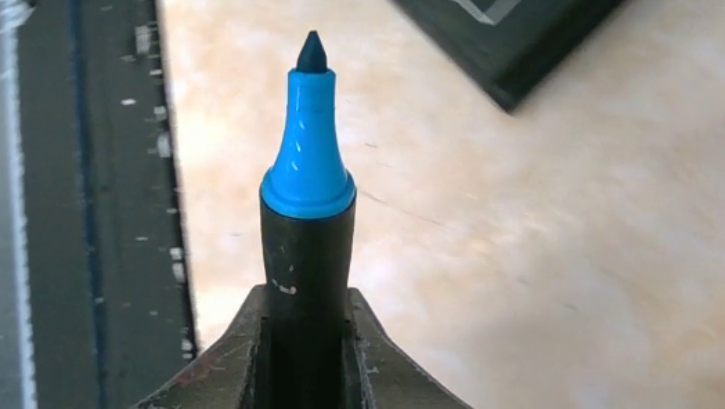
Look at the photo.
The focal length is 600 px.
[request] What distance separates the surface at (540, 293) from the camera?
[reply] 217 mm
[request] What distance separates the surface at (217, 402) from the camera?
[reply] 77 mm
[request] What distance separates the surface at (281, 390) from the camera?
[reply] 118 mm
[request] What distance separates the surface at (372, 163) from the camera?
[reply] 254 mm
